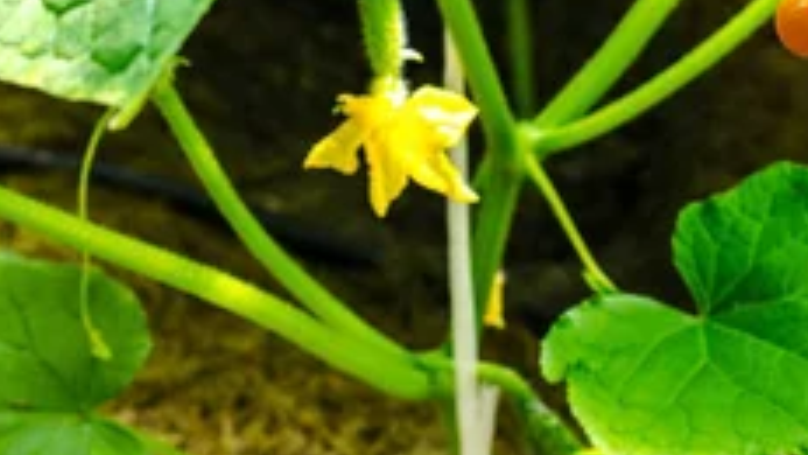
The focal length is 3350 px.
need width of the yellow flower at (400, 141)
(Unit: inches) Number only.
1.7

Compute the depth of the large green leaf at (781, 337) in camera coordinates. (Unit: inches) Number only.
39.6

